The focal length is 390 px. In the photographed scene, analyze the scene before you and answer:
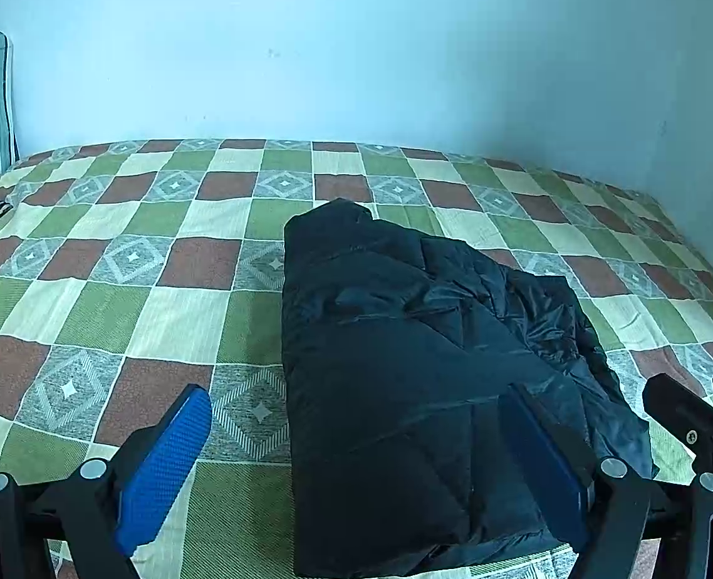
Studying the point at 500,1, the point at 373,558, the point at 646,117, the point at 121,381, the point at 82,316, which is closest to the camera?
the point at 373,558

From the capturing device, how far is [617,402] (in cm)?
24.0

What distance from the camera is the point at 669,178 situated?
816 millimetres

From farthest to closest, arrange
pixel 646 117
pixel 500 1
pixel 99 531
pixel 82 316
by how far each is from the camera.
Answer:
pixel 646 117 → pixel 500 1 → pixel 82 316 → pixel 99 531

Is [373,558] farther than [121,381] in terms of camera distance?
No

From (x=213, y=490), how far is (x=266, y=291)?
0.241 meters

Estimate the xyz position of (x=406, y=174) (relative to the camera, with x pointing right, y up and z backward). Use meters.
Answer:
(0.095, 0.219, -0.713)

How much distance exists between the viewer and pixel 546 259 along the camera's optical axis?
1.819ft

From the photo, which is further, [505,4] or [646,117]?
[646,117]

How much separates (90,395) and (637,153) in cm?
130.0

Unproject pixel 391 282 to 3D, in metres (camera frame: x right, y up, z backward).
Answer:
(0.029, 0.005, -0.314)

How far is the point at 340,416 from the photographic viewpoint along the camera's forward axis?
8.97 inches

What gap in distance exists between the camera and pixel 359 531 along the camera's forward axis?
17.6 cm

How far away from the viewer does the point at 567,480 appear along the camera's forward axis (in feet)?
0.222

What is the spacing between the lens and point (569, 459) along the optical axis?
0.072 meters

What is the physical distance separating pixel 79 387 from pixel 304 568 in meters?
0.271

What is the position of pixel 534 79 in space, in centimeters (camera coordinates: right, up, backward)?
(42.3, 49.7, -75.0)

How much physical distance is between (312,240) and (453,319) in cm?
16.0

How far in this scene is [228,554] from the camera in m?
0.208

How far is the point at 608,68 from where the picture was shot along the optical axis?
2.353ft

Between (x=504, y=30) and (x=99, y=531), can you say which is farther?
(x=504, y=30)

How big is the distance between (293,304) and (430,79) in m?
0.675

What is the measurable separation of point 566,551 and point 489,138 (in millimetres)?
854
